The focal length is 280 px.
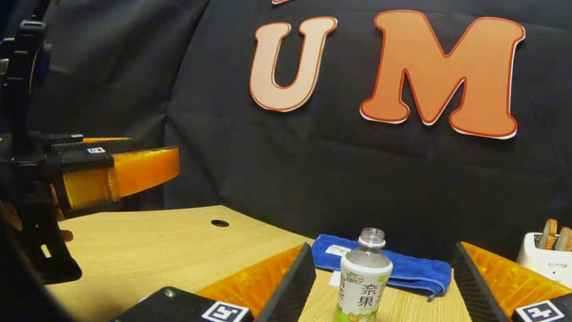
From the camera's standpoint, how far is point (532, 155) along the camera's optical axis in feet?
1.16

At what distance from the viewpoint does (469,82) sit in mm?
416

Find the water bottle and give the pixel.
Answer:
(360, 286)

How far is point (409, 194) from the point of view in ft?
1.72

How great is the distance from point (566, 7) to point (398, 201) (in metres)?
0.65

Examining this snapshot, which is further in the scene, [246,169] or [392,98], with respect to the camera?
[246,169]

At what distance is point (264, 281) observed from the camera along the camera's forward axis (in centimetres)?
11.6

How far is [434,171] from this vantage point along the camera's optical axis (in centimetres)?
48.5

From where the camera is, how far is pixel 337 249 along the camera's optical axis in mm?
569

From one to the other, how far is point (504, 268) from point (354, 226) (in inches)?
21.11

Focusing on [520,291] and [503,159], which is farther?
[503,159]

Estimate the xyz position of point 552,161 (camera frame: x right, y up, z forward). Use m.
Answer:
(0.483, -0.019, 0.326)

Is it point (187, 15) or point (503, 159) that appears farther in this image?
point (187, 15)

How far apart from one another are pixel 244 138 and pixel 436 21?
2.027 ft

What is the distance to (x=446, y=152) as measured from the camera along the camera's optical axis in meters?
0.47

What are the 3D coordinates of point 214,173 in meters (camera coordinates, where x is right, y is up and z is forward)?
(-0.239, -0.050, 0.877)

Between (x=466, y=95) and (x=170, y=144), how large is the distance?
3.262 feet

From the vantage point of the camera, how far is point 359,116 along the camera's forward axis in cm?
57.7
